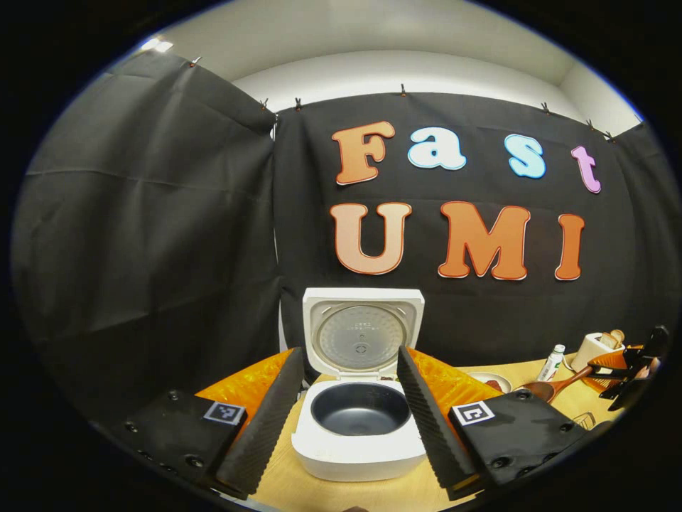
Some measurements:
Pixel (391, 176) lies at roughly 87 cm from the camera.
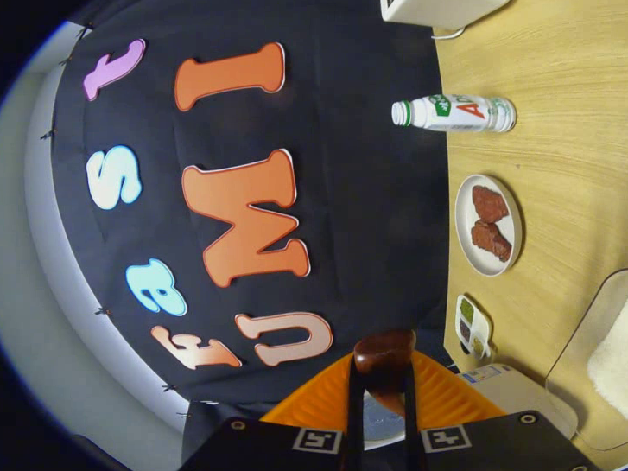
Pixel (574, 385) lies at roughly 23 cm from the camera.
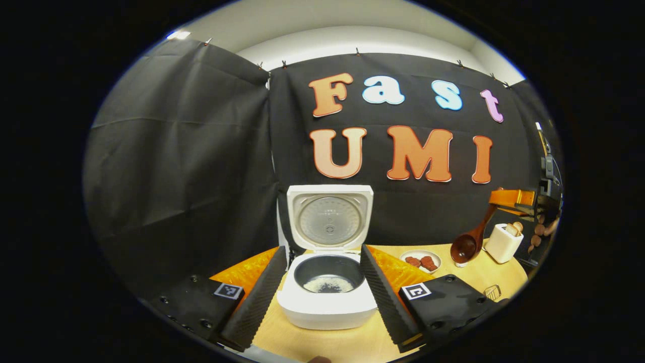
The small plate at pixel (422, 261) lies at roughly 55 cm from the camera.
